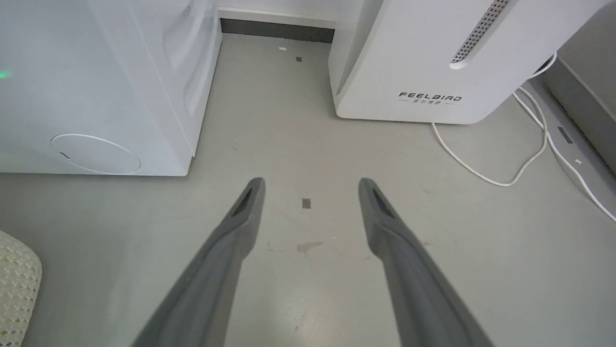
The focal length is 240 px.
[request] Depth to point <110, 235>, please.
[reply] 37.4 centimeters.
[request] How far is point <400, 56> from where the picture was taken?
[reply] 41.1 centimeters.
[request] Which is farther from the spot the photo was taken from, point <256, 83> or point <338, 290>?
[reply] Point <256, 83>.
[request] I need to know if point <203, 37> is closer than 74 centimeters to the camera.
[reply] Yes.
[request] Along the viewing direction, how far away is point <375, 230>?
[reply] 8.8 centimeters.
[request] Tell me how far it is between point <203, 37> and point <400, 56>.
[reply] 40.4 centimeters.
[request] Measure the straight-line distance from point <375, 230> to point <256, 83>.
[reply] 59.9 centimeters.
[request] Please tell me the depth of point <265, 272> as seen from the camera.
[reply] 37.9 centimeters.
